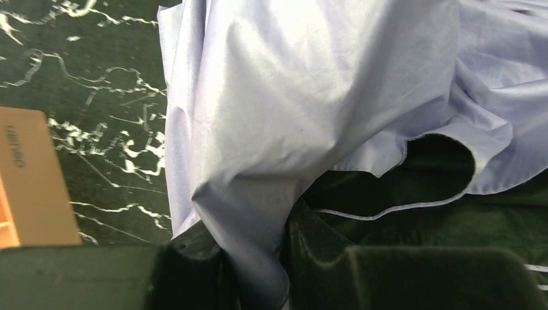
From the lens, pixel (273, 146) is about 8 cm away.
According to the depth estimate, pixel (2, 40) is 24 cm from the camera.
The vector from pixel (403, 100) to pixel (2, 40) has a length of 32 cm.
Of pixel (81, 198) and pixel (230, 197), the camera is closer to pixel (230, 197).
